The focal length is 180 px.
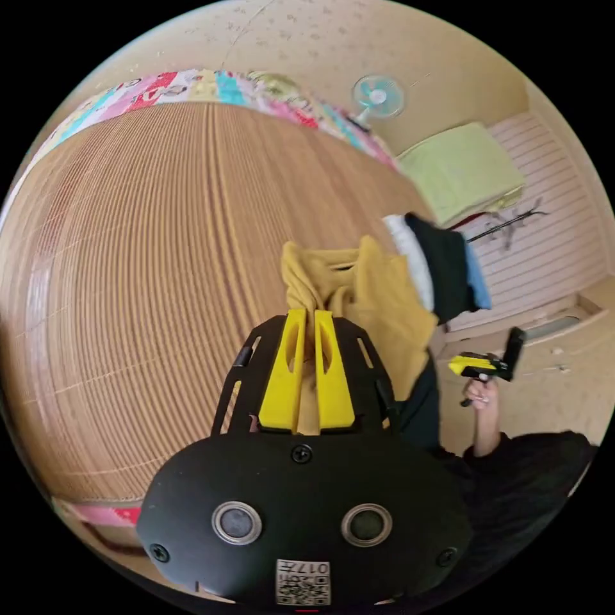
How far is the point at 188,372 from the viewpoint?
0.144m

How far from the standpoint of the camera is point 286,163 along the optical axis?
0.312 meters

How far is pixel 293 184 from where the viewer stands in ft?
0.986

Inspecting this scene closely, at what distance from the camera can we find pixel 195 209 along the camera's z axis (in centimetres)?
18.2

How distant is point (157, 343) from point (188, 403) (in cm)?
6.3

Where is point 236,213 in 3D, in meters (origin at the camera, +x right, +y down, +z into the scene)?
(-0.100, -0.136, 0.214)

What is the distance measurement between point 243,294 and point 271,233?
105 millimetres

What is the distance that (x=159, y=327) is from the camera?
139mm

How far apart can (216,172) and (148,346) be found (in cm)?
27.1

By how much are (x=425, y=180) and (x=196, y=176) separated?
2143 mm

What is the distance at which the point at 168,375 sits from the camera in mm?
134

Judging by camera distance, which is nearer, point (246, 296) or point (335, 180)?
point (246, 296)

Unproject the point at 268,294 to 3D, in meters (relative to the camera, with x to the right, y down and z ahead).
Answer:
(-0.050, -0.023, 0.216)

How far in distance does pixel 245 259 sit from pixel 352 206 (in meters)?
0.323

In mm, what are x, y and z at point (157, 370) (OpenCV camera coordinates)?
(-141, 53, 129)

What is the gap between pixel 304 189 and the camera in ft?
1.029

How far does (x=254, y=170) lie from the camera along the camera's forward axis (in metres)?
0.259

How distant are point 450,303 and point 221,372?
0.638 meters

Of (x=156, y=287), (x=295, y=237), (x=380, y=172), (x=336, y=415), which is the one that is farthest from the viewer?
(x=380, y=172)

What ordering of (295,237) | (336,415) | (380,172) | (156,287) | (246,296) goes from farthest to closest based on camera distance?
(380,172) > (295,237) > (246,296) > (156,287) > (336,415)

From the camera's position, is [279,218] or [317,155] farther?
[317,155]

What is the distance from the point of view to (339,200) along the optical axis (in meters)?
0.369

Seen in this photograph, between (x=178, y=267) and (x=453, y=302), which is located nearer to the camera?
(x=178, y=267)
